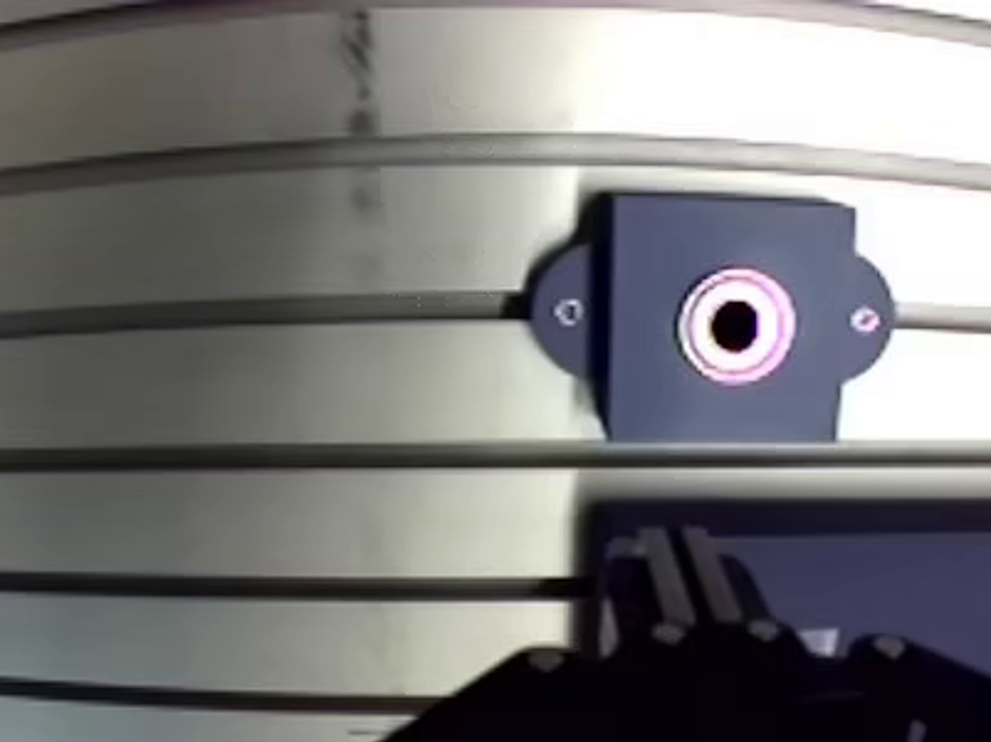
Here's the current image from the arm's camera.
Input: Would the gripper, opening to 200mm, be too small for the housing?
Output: No.
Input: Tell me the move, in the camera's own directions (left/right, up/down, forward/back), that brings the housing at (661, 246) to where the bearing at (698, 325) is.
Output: Right by 12mm, down by 22mm and forward by 7mm.
